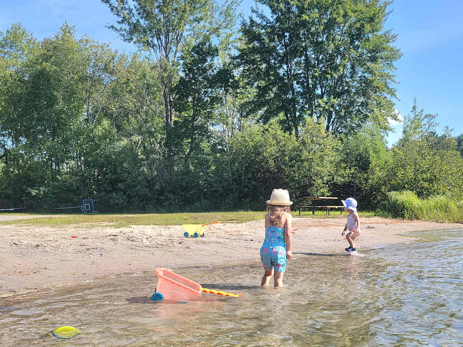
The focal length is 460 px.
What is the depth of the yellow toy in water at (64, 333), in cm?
570.7
